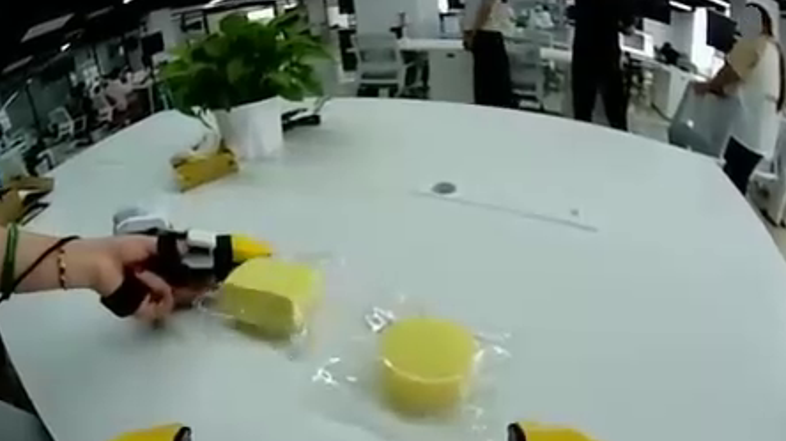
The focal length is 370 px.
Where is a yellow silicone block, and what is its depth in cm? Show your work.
Pixel: (427, 353)
Edge pixels: (381, 364), (471, 364)
Apparent size = 471 - 381 = 90 px
Physical size ≈ 7.1 cm
Depth = focal length * physical size / apparent size = 370 * 7.1 / 90 = 29.2 cm
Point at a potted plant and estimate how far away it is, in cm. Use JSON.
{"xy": [231, 77], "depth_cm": 59.5}
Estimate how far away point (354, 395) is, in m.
0.303
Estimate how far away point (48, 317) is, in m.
0.426
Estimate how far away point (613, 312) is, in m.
0.328
